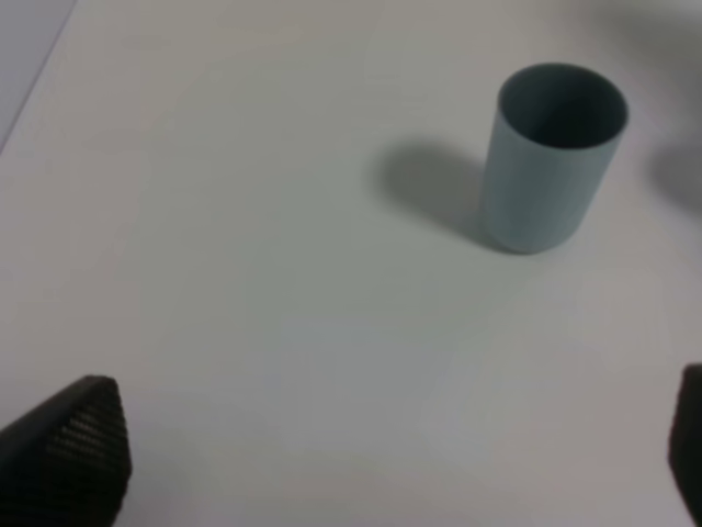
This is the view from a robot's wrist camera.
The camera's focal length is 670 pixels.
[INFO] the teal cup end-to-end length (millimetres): 112
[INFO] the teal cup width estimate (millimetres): 63
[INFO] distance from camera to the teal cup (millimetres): 389
